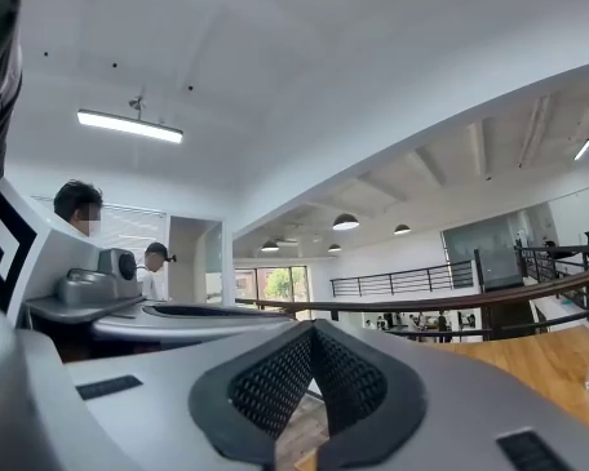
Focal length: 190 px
### Give me the difference in range between pixel column 243, row 280 and pixel column 160, row 214, the first being farther. I need it in m. Leave out the unit.
3.20

### pixel column 373, row 290 further from lens than pixel column 154, row 130
Write 1 for yes and 0 for no.
1

### Tell me the distance from the viewpoint to pixel column 268, row 85. I need it in m. Leave out the unit.
2.17

### camera to pixel column 177, row 70 distance pls
I need it in m. Leave out the unit.
1.76

